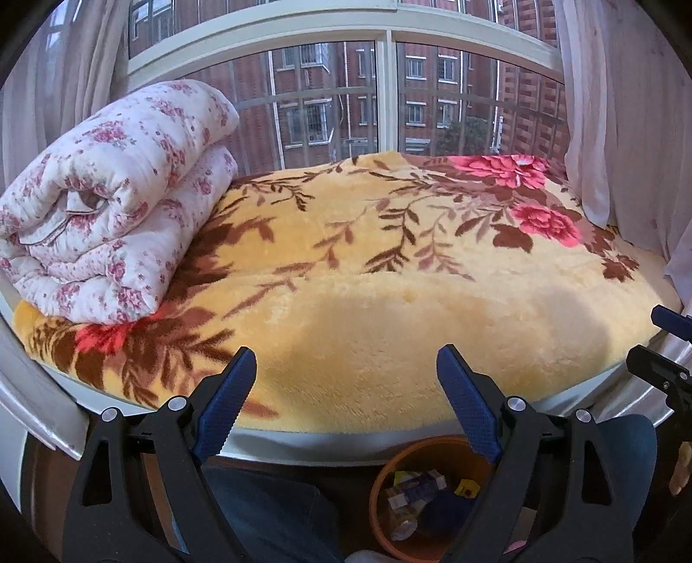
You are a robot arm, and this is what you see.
Input: camera to the yellow plush blanket at (389, 303) distance pls
Answer in cm. Round it. Tell me briefly.
Output: Approximately 30 cm.
Input: the depth at the spot at pixel (226, 308), in cm? Round it. Tell me briefly.
Output: 29 cm from the camera.
Input: Please estimate how far the yellow plush blanket at (389, 303) lies from the spot at pixel (414, 93). Answer in cm. Round it. Tell me briefly.
Output: They're about 74 cm apart.
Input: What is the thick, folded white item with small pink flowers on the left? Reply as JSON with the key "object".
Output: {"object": "quilt"}
Input: farther from camera: the spot at pixel (297, 178) or the spot at pixel (286, 147)? Tell me briefly.
Output: Probably the spot at pixel (286, 147).
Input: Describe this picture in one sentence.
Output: A padded window nook is covered with a yellow blanket patterned with brown leaves and pink flowers, with a folded floral quilt on the left, brick buildings outside, and black and blue gripper fingers in the foreground.
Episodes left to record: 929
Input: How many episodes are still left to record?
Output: 929 episodes
